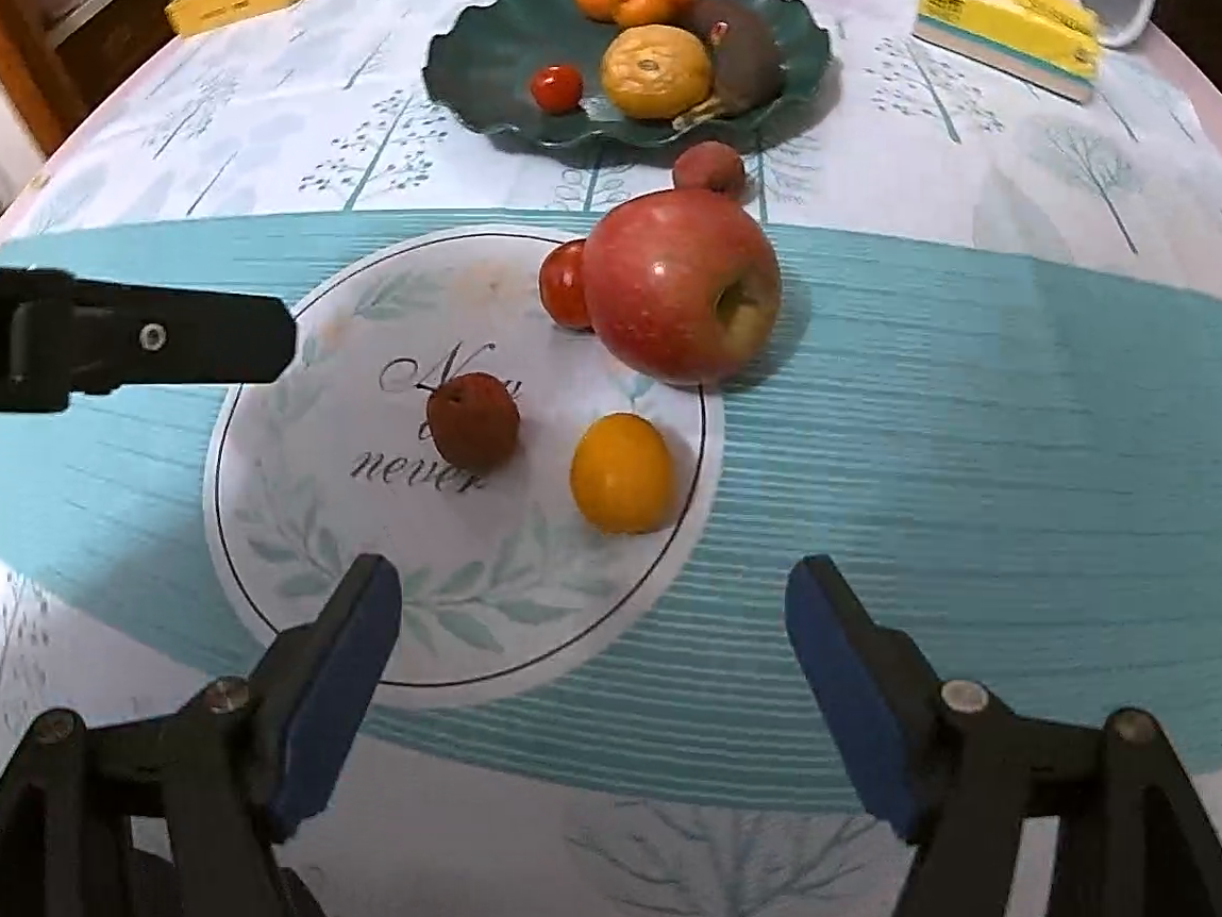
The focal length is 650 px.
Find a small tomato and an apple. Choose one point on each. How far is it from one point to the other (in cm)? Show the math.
Small tomato: pixel (565, 284), depth ~ 23.1 cm
Apple: pixel (682, 287), depth ~ 18.3 cm
Offset across the image ~ 3.6 cm
Depth offset = 23.1 - 18.3 = 4.8 cm
Total distance = sqrt(offset across the image**2 + depth offset**2) = sqrt(3.6**2 + 4.8**2) = 6.0 cm
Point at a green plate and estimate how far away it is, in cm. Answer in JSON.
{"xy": [485, 69], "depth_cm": 36.1}
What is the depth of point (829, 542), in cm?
19.2
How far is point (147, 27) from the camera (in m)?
1.128
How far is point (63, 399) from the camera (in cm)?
6.7
